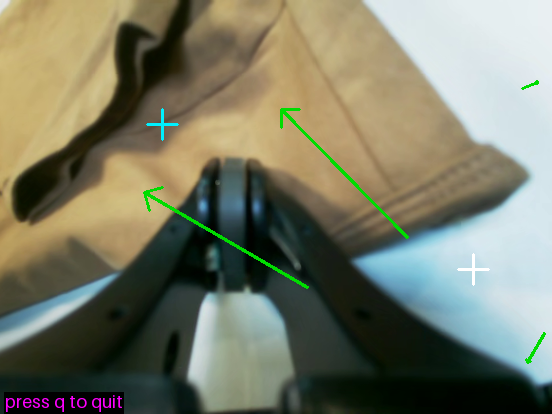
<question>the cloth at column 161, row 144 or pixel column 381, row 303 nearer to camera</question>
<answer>pixel column 381, row 303</answer>
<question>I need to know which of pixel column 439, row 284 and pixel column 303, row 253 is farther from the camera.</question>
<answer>pixel column 439, row 284</answer>
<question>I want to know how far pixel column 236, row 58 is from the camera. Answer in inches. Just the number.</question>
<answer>5.6</answer>
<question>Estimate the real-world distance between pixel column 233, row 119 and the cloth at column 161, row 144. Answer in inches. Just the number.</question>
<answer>1.5</answer>
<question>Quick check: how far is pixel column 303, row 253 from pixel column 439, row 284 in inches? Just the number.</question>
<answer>2.2</answer>
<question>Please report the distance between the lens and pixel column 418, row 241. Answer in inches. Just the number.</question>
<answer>4.1</answer>
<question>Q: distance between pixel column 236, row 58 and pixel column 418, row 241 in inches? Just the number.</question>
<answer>4.2</answer>
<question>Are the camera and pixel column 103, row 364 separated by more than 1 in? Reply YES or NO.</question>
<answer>YES</answer>
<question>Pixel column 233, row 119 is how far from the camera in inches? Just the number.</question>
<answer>5.6</answer>
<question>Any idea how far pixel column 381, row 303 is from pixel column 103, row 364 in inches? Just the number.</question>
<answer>2.0</answer>
